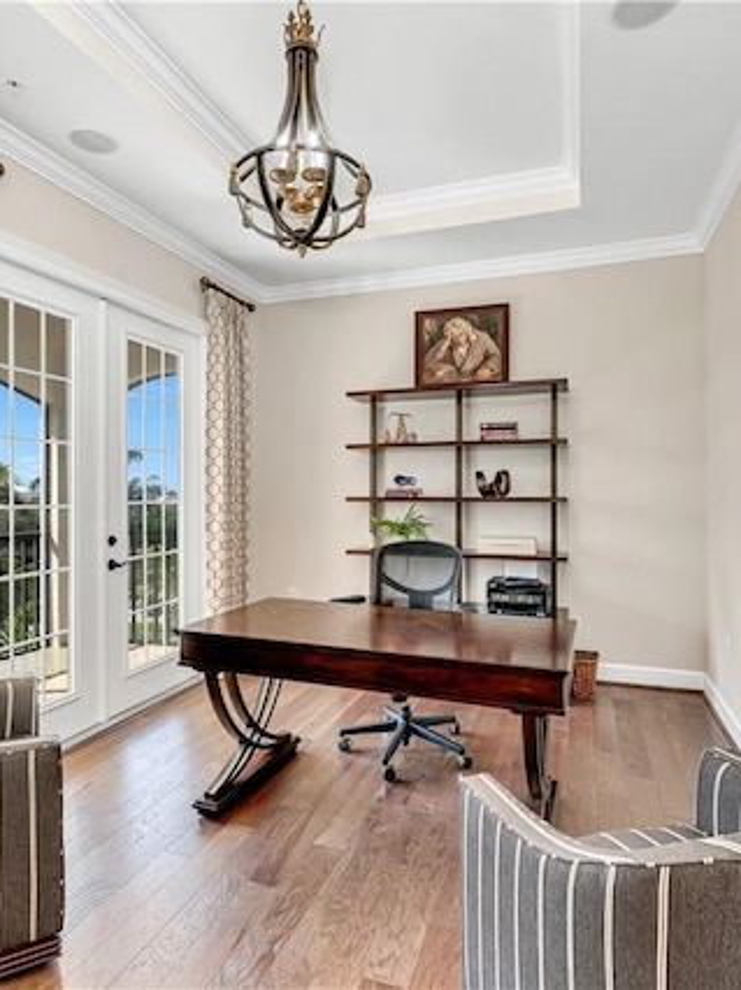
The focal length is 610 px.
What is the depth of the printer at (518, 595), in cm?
380.9
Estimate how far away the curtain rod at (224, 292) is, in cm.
426.4
